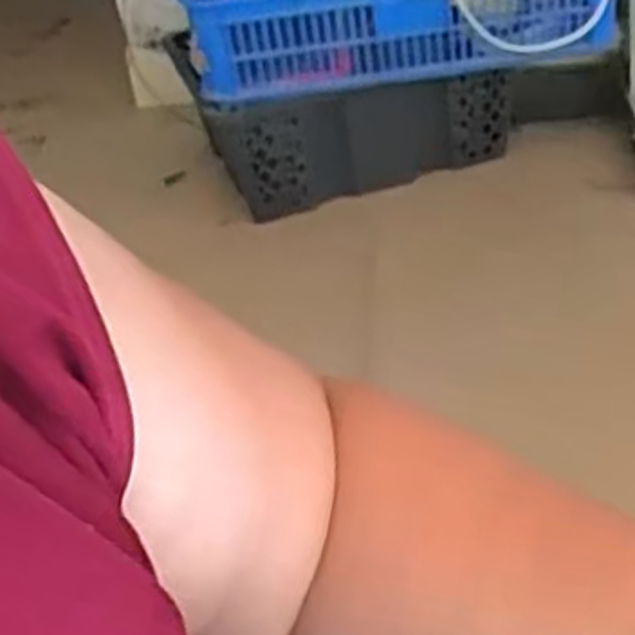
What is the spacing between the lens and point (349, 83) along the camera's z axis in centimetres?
143.2

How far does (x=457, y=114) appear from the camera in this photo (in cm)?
157.4

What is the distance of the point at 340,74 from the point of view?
1427 millimetres

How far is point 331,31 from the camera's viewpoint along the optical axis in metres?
1.400

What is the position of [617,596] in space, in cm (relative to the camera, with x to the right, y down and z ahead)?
(9.2, 8.5, 32.5)

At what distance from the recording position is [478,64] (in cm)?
142.3

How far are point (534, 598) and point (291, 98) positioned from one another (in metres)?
1.175

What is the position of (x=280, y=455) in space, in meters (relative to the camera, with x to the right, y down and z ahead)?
(-0.010, 0.042, 0.338)

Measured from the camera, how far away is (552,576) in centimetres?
33.7

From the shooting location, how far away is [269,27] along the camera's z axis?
55.33 inches

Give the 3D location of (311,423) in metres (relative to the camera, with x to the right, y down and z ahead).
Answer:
(-0.001, 0.035, 0.366)

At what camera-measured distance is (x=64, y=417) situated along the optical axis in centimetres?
24.3

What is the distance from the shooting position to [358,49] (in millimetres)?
1410
